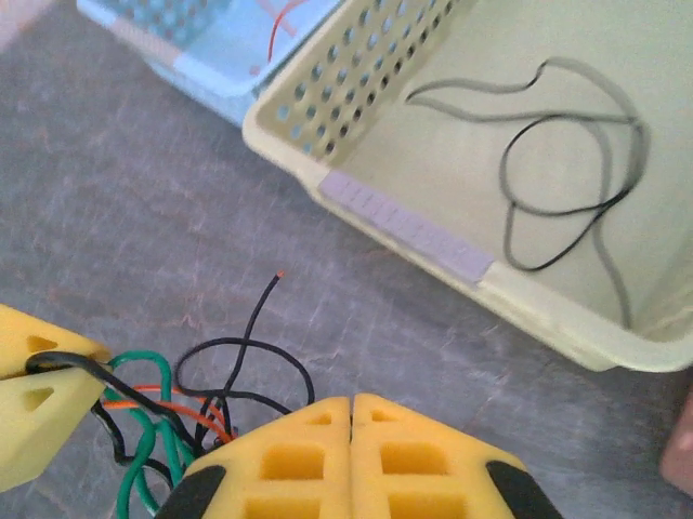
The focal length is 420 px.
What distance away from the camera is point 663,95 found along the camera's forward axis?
9.60 inches

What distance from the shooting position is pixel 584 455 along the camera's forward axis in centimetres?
19.0

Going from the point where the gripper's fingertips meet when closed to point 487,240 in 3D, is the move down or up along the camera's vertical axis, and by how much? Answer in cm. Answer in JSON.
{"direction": "up", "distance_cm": 4.4}

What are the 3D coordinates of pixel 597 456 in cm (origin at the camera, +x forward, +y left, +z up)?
(18.8, -11.1, -9.0)

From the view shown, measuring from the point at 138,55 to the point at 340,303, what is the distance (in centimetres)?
33.8

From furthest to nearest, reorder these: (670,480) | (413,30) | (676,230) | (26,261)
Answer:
(26,261) > (413,30) > (676,230) > (670,480)

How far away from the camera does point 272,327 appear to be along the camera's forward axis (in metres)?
0.26

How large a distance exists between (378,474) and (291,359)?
0.19m

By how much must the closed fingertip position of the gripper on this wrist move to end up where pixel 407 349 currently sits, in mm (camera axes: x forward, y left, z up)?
(136, -30, -16)

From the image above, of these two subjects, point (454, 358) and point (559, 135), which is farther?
point (559, 135)

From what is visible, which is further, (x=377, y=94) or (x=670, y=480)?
(x=377, y=94)

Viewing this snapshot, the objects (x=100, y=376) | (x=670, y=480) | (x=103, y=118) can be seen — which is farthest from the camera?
(x=103, y=118)

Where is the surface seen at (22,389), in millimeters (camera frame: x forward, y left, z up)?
(98, 77, -31)

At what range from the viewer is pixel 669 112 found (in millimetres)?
238

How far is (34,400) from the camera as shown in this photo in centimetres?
9.8

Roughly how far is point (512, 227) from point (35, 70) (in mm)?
507

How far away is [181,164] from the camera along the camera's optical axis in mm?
331

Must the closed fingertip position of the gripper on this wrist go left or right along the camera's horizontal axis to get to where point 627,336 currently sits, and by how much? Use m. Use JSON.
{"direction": "right", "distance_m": 0.085}

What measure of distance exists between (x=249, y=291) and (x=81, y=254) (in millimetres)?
152

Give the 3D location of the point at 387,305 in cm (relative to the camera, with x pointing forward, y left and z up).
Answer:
(24.2, -2.1, -2.8)

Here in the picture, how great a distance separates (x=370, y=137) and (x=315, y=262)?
94 mm

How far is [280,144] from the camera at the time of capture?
0.20m

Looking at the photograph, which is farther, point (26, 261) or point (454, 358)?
point (26, 261)

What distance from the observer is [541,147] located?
25.2cm

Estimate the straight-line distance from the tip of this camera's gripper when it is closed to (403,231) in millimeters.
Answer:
86

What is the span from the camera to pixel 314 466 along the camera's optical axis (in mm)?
72
